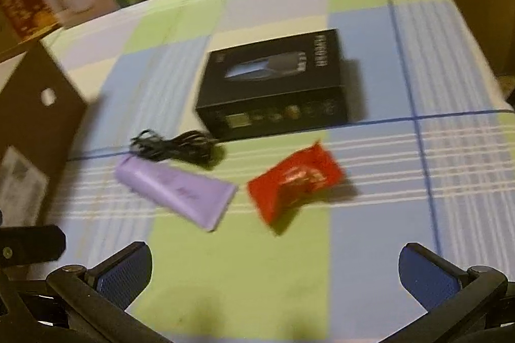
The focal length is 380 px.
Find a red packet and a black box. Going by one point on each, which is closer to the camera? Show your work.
Red packet: at (295, 182), depth ≈ 26.5 cm
Black box: at (277, 86), depth ≈ 30.4 cm
Depths: 26.5 < 30.4
Closer to the camera: red packet
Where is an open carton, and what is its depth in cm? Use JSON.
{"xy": [23, 129], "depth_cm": 32.5}
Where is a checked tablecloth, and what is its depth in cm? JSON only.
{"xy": [454, 88], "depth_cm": 31.3}
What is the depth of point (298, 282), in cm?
24.9
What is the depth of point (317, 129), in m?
0.326
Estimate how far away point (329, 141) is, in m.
0.314
